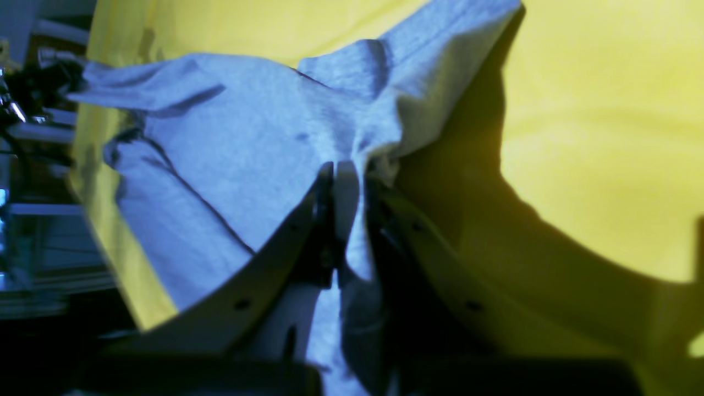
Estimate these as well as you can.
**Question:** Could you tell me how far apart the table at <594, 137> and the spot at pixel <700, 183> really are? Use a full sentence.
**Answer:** Measured point to point, the table at <594, 137> and the spot at pixel <700, 183> are 0.039 m apart.

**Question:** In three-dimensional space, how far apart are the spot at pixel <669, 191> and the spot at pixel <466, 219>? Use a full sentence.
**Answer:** A string stretched from the spot at pixel <669, 191> to the spot at pixel <466, 219> would measure 0.078 m.

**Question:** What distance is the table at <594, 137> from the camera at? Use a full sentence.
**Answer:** The table at <594, 137> appears at a camera distance of 0.131 m.

